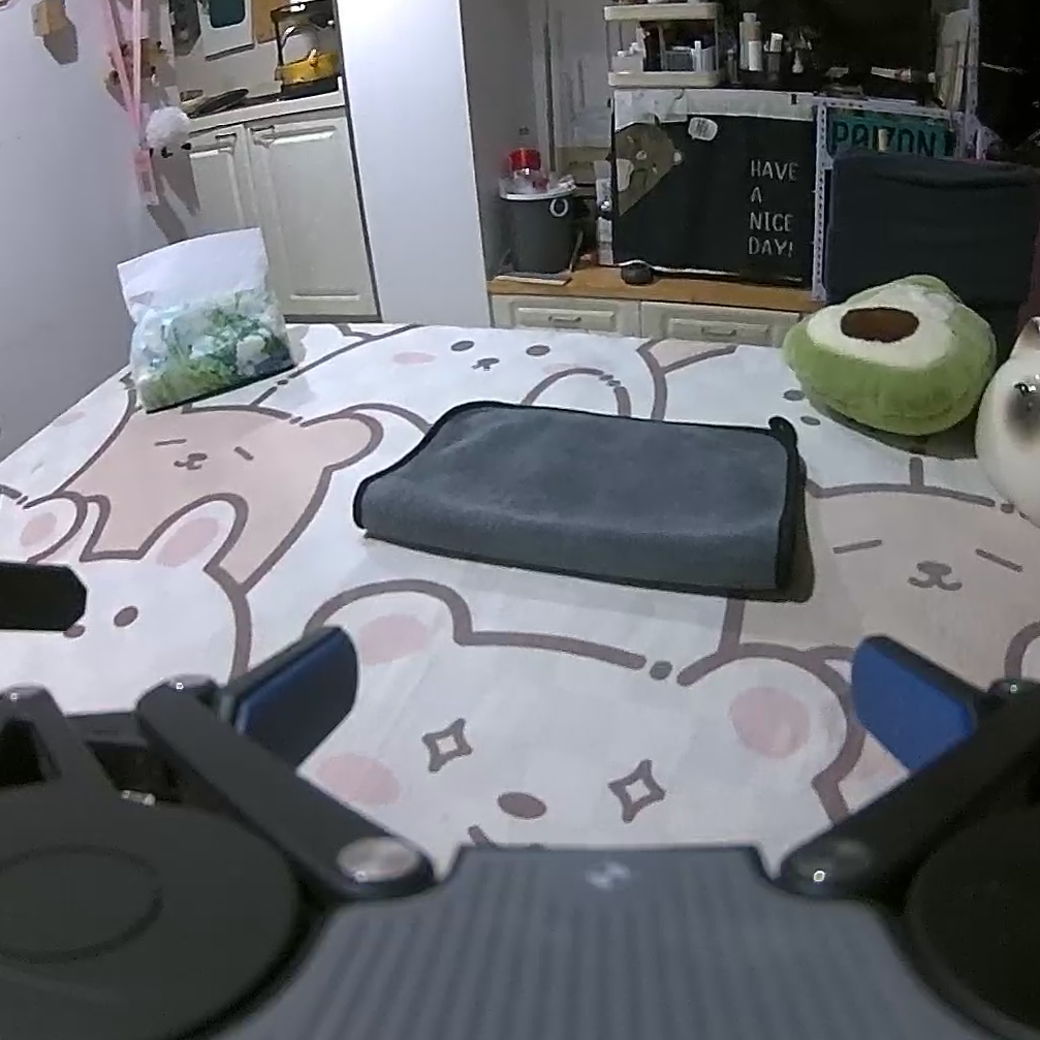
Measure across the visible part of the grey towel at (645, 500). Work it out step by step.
True size ≈ 30.5 cm
Edge pixels: (361, 484), (800, 509)
Apparent size = √((800 − 361)² + (509 − 484)²) = 440 px
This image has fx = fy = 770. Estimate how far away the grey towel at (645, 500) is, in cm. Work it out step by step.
Distance = focal length × true size ÷ apparent size = 770 × 30.5 ÷ 440 = 53.4 cm
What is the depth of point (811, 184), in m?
2.074
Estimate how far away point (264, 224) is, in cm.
255.4
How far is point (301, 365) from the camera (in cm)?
78.9
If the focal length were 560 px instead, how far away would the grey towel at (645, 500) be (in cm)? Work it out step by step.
Distance = focal length × true size ÷ apparent size = 560 × 30.5 ÷ 440 = 38.8 cm
